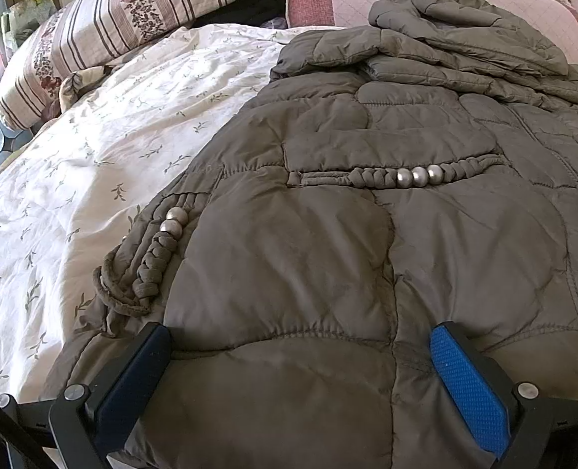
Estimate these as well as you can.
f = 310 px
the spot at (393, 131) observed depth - 0.192 m
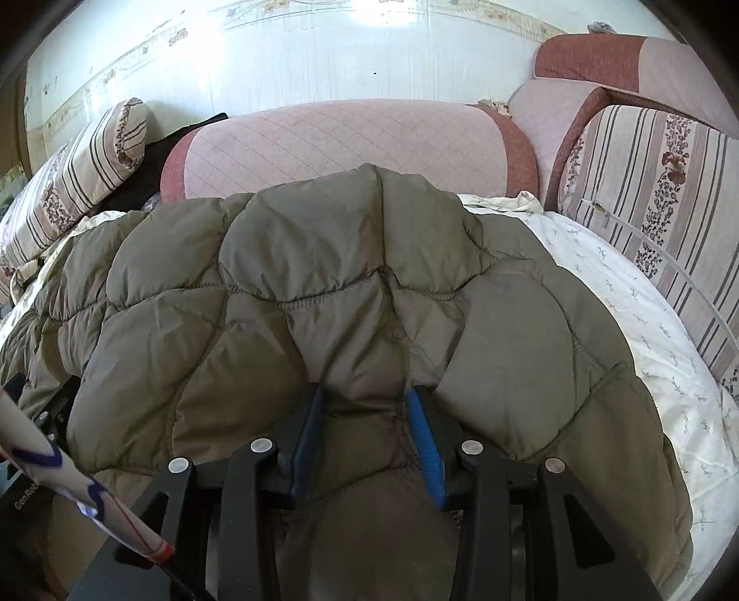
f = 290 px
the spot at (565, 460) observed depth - 0.078 m
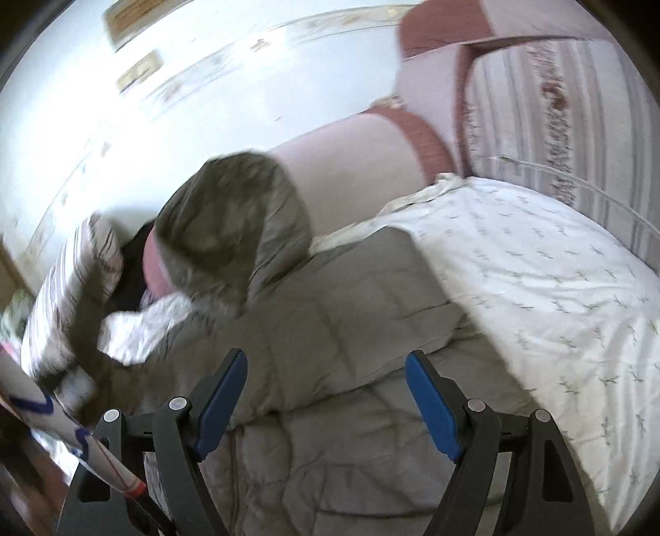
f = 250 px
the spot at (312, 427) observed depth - 0.201 m
